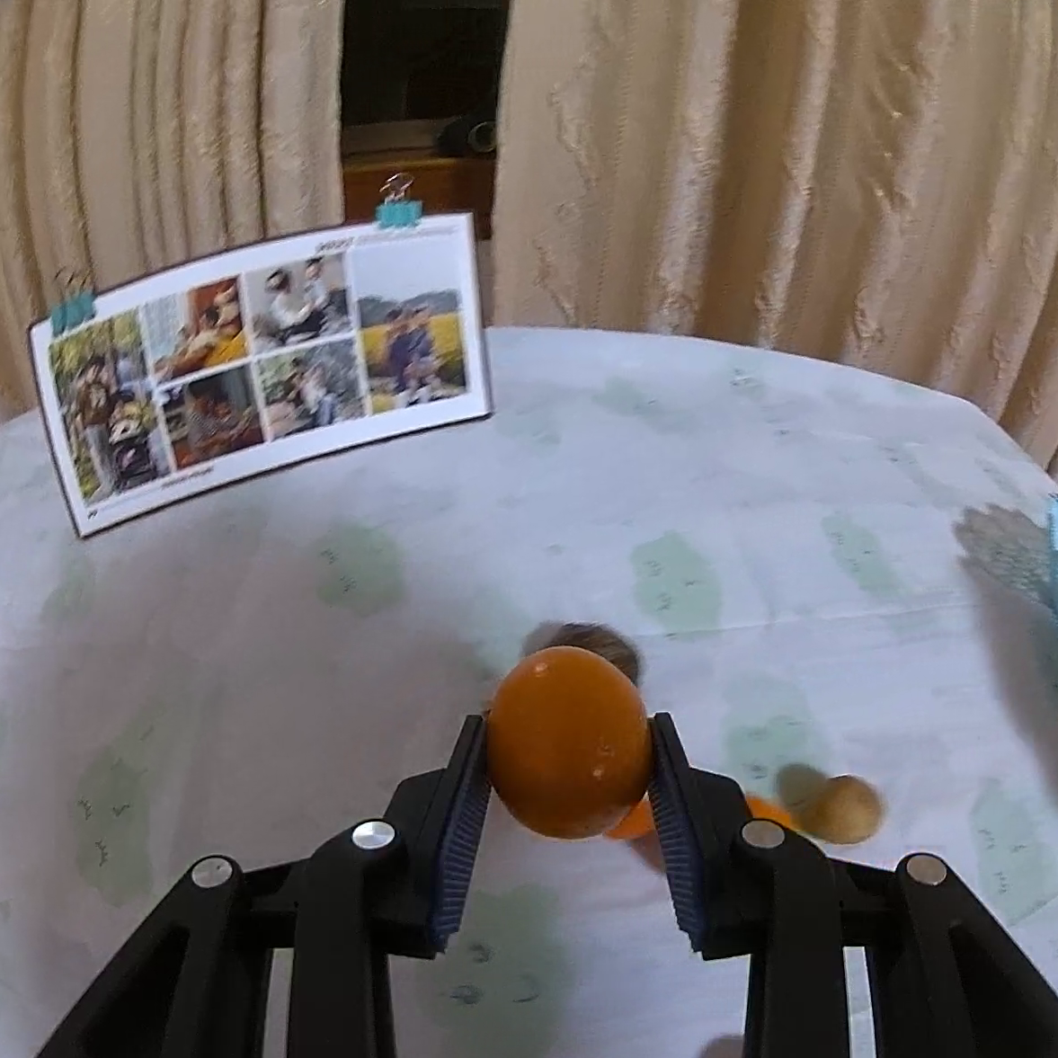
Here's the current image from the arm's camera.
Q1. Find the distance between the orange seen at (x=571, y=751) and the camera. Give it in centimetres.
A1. About 9.9 centimetres.

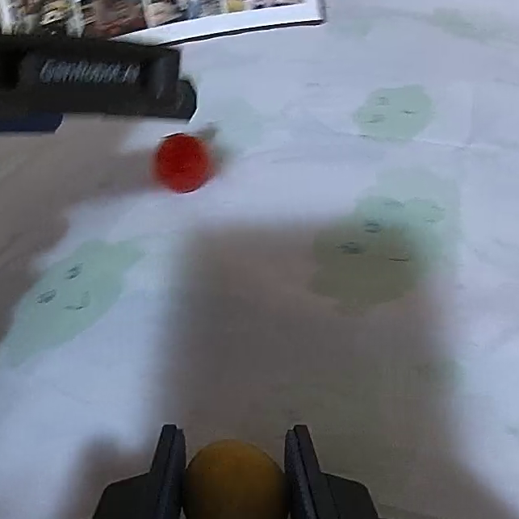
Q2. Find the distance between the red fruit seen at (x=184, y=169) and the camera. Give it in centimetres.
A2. About 21.2 centimetres.

